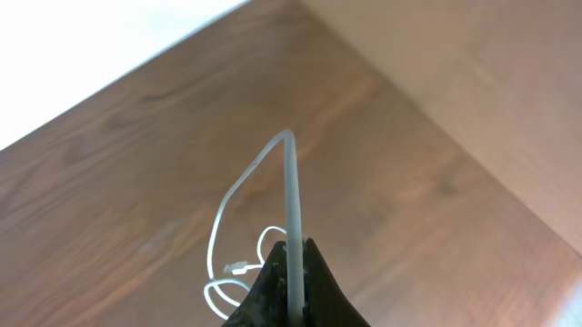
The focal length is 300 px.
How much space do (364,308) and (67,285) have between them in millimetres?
464

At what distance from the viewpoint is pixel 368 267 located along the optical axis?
0.469 meters

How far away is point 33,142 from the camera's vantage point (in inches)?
21.14

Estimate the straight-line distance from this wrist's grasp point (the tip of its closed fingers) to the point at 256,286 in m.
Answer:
0.030

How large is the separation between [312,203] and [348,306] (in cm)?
44.6

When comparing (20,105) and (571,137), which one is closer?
(571,137)

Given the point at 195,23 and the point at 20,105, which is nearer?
the point at 20,105

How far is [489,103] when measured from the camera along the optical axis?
45.4cm

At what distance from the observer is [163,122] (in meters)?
0.553

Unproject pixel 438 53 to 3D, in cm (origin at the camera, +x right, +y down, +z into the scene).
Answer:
(24.3, -17.6, 47.3)

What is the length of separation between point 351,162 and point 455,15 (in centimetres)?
26.7

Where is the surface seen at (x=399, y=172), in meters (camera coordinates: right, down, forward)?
(0.197, 0.018, 0.521)

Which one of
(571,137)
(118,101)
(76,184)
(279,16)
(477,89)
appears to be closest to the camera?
(571,137)

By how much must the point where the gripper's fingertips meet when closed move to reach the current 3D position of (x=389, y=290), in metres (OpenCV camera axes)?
(0.159, 0.165, 0.364)

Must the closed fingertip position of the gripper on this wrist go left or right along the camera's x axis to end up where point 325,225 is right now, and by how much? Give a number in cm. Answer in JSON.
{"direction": "right", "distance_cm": 6.1}

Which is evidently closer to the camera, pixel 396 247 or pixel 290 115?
pixel 396 247

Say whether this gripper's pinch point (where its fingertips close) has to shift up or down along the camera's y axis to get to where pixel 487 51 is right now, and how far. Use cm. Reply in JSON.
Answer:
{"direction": "up", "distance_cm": 18.9}

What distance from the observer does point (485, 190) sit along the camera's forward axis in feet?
1.674

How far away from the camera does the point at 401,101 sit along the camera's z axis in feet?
1.861

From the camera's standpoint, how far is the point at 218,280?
1.510 ft

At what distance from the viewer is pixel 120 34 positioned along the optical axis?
0.498 meters

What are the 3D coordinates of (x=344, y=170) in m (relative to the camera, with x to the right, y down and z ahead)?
(0.099, 0.014, 0.522)

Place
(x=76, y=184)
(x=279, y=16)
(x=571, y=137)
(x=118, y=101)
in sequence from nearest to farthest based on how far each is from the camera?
(x=571, y=137) < (x=76, y=184) < (x=118, y=101) < (x=279, y=16)

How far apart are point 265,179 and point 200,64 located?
0.905ft

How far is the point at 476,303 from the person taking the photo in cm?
45.2

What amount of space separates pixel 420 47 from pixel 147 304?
605 mm

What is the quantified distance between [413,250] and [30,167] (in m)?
0.678
